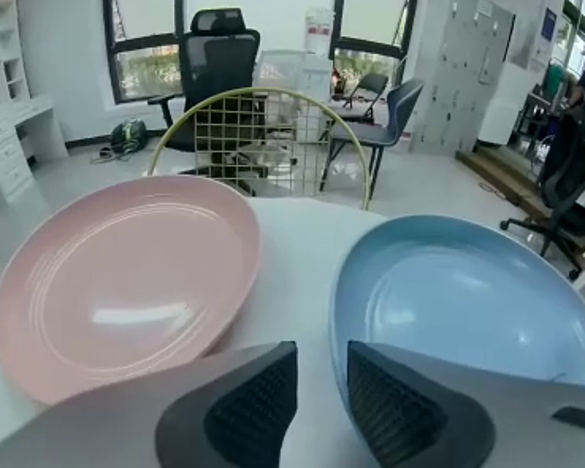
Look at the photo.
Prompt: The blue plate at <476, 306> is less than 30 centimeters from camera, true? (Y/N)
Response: Y

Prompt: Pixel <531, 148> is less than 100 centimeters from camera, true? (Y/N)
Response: N

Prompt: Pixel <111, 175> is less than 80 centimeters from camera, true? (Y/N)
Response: N

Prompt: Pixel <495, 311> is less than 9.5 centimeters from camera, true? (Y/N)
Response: N

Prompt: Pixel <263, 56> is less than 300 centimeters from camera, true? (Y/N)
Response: Y

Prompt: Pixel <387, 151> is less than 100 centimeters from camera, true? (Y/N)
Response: N

